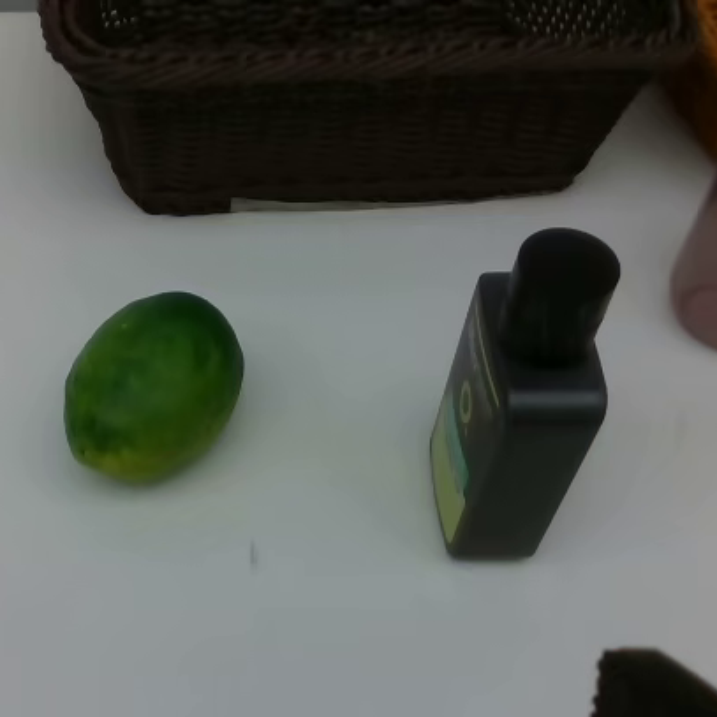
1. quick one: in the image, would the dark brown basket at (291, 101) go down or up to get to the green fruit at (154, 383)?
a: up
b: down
b
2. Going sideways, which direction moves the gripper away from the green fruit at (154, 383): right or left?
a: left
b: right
b
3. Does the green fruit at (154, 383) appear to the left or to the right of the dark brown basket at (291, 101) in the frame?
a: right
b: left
b
